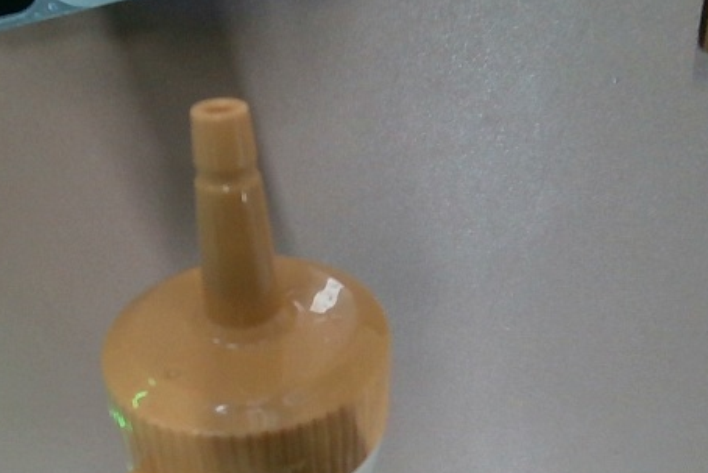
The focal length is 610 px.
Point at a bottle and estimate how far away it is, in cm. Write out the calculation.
Location: (247, 370)
Endpoints: (106, 383), (387, 383)
Size in pixels = 387 - 106 = 281 px
Real size ≈ 4.7 cm
Distance from the camera = focal length × real size / size in pixels = 610 × 4.7 / 281 = 10.2 cm
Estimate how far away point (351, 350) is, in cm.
10.1
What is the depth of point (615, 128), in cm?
27.0
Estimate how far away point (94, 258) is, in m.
0.327
